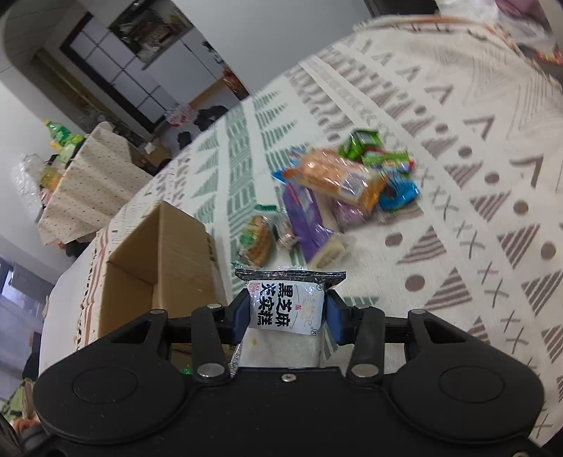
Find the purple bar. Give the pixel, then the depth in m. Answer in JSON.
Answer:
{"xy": [306, 221], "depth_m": 0.255}

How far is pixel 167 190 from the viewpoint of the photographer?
1.975ft

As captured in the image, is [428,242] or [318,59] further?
[318,59]

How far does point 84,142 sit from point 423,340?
1150 millimetres

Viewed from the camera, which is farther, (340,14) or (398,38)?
(340,14)

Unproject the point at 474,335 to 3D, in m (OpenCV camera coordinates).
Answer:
(0.143, 0.080, 0.154)

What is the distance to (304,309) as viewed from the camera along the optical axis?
12.6 cm

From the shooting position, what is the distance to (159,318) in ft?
0.268

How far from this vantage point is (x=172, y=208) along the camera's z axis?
309mm

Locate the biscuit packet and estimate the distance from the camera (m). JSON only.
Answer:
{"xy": [259, 241], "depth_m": 0.275}

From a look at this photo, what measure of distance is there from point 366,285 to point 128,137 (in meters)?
3.429

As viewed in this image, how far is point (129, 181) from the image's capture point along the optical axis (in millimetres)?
918

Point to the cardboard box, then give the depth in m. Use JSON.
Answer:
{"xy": [183, 243], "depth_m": 0.282}

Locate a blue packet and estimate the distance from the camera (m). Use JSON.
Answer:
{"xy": [401, 193], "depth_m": 0.236}

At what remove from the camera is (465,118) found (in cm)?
23.8

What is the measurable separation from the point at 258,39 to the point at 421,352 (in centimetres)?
159.7

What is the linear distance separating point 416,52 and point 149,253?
538 millimetres

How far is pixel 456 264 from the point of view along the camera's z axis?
0.183 m

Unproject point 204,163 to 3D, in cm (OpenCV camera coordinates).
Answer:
(-18.5, -15.0, 54.5)

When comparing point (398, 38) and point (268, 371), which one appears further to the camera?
point (398, 38)

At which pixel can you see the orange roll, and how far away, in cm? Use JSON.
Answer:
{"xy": [334, 176], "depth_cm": 23.6}

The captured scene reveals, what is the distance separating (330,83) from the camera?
426 mm
